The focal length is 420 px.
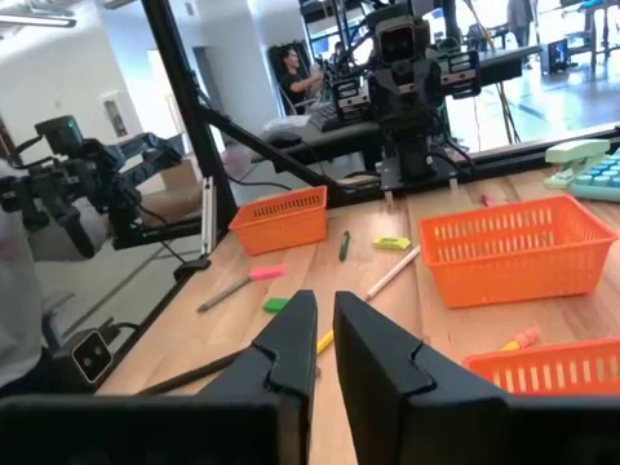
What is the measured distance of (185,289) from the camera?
0.600 m

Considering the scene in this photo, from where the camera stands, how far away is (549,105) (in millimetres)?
3363

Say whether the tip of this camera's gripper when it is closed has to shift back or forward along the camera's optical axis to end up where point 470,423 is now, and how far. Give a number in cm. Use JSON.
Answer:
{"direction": "back", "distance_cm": 6.3}

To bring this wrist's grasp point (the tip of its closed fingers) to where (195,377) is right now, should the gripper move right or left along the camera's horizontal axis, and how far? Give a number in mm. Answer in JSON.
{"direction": "left", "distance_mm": 116}

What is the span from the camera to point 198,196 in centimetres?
84.3

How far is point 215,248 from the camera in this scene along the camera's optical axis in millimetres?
738

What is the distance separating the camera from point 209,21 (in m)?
3.550

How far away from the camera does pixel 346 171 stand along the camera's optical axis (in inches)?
36.76

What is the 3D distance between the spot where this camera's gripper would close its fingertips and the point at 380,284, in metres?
0.374

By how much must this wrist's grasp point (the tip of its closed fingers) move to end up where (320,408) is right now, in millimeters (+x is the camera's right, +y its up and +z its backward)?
(3, -118, -218)

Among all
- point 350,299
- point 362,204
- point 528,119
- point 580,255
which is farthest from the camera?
point 528,119

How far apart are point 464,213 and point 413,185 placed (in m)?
0.263

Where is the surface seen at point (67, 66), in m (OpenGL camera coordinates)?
(-2.145, 1.470, -3.606)

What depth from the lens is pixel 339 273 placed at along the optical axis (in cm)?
52.9

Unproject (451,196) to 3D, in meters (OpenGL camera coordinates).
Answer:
(0.223, 0.056, -0.676)

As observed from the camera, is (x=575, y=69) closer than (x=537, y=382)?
No

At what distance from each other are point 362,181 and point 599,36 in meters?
4.041

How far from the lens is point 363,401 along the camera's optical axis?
8.4 cm

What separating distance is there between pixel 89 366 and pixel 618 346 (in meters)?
0.444

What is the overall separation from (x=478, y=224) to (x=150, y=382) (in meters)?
0.381

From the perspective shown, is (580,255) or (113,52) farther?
(113,52)

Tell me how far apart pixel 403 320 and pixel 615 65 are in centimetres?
442.0

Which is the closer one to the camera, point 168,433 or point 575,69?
point 168,433

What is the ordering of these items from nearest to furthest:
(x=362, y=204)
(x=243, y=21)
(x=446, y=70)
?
(x=446, y=70) → (x=362, y=204) → (x=243, y=21)

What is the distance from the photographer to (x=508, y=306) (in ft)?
1.273

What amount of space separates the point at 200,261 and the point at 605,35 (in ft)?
14.280

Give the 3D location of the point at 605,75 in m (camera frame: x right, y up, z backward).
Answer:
(2.661, 1.417, -3.900)
